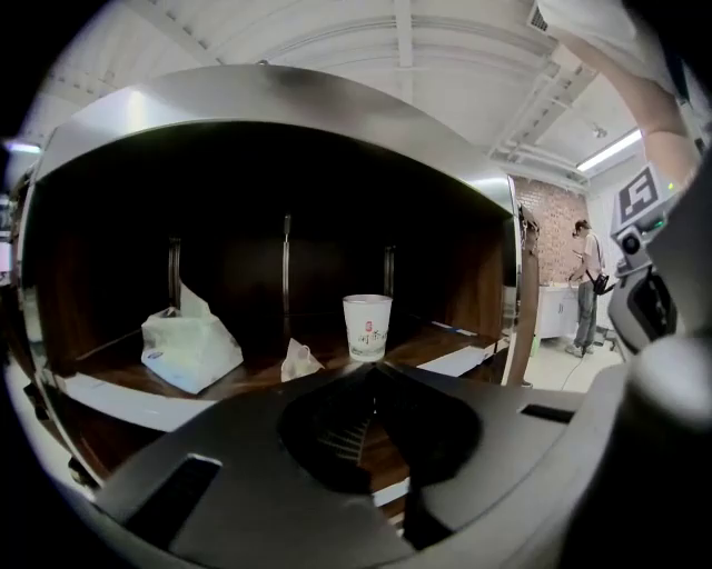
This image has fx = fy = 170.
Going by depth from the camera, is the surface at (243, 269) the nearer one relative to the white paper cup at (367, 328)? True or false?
False.
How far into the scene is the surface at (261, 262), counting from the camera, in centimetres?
42.1 centimetres.
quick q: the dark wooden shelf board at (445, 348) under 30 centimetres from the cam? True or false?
True.
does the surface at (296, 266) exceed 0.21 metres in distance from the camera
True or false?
True.
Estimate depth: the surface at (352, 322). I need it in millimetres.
208 millimetres.
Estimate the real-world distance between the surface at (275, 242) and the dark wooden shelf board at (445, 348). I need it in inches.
18.4 inches.
